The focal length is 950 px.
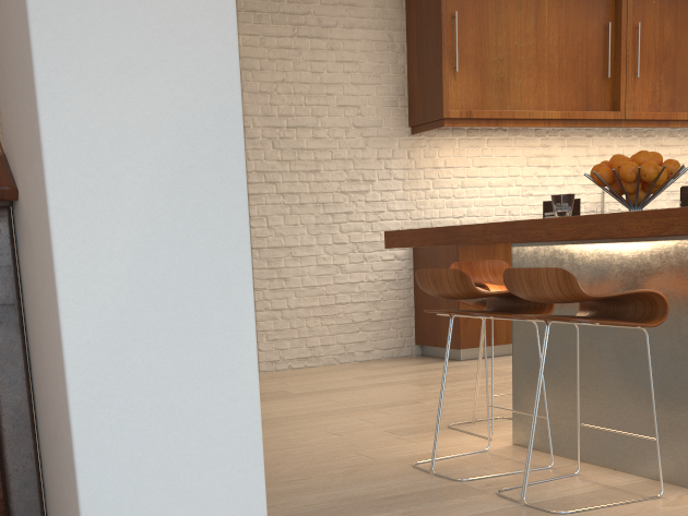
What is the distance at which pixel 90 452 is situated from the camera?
201cm

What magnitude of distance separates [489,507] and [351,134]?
4.52 m

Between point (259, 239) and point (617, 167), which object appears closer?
point (617, 167)

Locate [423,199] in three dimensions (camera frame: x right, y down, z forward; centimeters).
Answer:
(60, -43, 752)

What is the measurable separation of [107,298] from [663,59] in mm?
6907

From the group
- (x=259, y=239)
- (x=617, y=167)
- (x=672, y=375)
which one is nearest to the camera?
(x=672, y=375)

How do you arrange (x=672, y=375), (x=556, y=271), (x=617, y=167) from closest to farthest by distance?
(x=556, y=271), (x=672, y=375), (x=617, y=167)

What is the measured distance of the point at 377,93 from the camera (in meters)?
7.34

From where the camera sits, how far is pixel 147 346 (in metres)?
2.08

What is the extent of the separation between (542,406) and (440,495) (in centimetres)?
81

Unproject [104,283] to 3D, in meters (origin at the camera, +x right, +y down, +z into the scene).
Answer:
(-0.51, 0.05, 2.04)

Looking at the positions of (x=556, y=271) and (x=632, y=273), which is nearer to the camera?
(x=556, y=271)

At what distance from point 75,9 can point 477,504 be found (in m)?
1.95

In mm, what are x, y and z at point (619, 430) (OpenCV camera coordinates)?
(1007, 626, 3482)

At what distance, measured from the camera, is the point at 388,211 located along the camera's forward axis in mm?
7372

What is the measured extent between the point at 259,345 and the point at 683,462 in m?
4.04

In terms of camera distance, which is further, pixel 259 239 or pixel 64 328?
pixel 259 239

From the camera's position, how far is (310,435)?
441 centimetres

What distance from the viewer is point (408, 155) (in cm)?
746

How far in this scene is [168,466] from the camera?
2097mm

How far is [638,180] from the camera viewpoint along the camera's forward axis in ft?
11.5

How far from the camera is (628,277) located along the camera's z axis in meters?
3.45

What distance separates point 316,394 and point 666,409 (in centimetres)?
275
